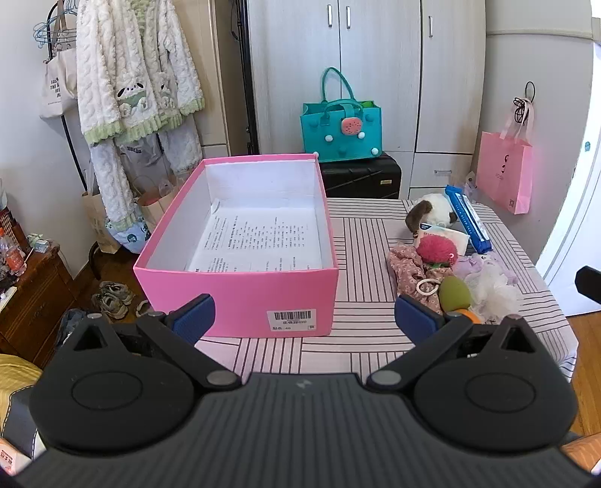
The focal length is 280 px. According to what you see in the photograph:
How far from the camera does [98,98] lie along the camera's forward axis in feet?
1.94

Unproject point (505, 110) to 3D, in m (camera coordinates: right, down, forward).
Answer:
(0.863, -0.513, 0.881)

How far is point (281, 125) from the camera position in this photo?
3.643 feet

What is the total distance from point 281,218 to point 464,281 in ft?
1.04

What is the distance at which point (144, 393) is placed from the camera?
4.5 centimetres

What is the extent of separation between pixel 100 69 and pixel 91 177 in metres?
0.73

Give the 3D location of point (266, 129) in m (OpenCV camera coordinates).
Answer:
(-0.150, -0.425, 1.115)

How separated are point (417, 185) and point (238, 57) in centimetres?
110.4

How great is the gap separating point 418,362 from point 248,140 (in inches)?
58.59

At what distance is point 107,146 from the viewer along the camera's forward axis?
71.9 cm

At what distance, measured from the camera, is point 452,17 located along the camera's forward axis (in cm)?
80.5

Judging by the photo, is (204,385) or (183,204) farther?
(183,204)

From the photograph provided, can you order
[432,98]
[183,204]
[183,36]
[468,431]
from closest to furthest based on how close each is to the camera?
[468,431] < [183,204] < [183,36] < [432,98]

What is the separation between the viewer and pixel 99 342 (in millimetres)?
69

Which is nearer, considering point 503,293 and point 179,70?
point 503,293

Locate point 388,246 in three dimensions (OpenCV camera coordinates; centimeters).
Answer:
(13.8, 2.4, 43.8)

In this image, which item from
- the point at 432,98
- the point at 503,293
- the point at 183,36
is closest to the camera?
the point at 503,293

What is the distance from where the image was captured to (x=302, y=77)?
0.99 meters

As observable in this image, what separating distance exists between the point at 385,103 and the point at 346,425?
1.22 meters

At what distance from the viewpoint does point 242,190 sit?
502mm

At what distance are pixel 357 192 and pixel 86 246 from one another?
141.0 centimetres

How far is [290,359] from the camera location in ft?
0.93

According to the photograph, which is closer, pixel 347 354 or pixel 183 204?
pixel 347 354
